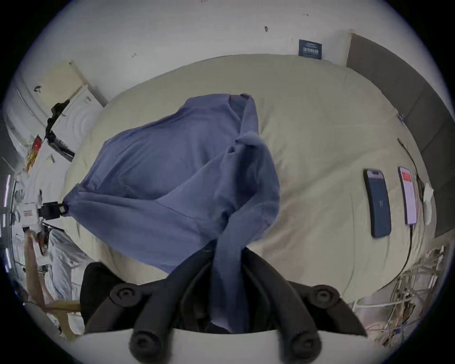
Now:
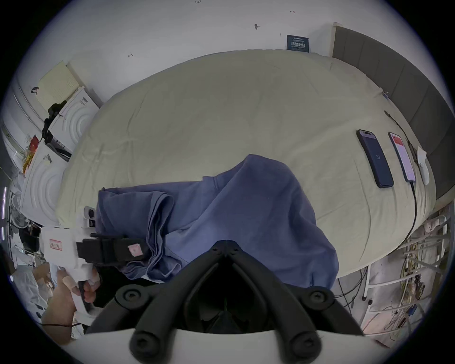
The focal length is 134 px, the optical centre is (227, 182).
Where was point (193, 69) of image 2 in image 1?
[198, 74]
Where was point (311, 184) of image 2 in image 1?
[299, 239]
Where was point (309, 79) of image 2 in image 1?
[322, 97]
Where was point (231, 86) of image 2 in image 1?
hidden
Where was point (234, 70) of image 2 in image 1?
[239, 80]
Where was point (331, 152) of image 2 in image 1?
[331, 200]
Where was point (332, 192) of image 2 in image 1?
[318, 247]
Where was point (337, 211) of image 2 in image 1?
[319, 267]
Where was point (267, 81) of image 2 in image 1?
[274, 98]
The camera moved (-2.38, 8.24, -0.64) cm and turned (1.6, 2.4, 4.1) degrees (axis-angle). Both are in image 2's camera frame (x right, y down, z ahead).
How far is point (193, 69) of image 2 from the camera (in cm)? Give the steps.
In image 1: (198, 74)
Lens distortion: too large to triangulate
Depth by eye ≈ 49.8 cm
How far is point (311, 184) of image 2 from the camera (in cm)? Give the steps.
In image 1: (299, 239)
Lens distortion: too large to triangulate
Depth by eye ≈ 18.8 cm
